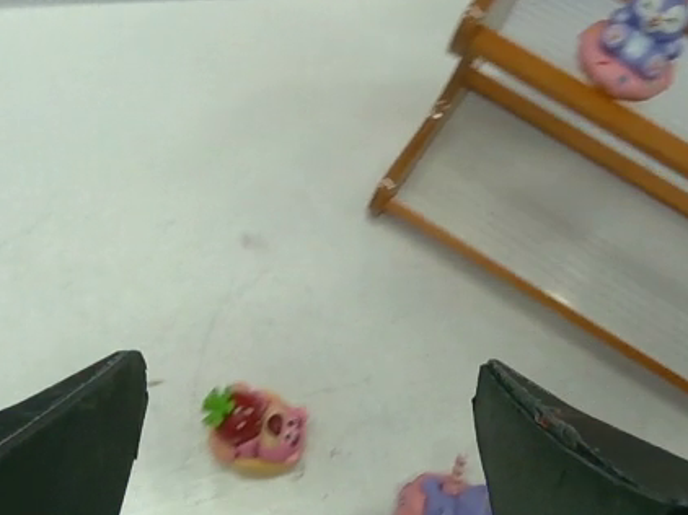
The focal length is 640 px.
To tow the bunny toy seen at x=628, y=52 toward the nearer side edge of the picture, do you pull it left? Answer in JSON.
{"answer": "no"}

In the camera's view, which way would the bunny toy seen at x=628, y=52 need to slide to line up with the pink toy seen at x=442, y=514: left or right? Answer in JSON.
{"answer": "left"}

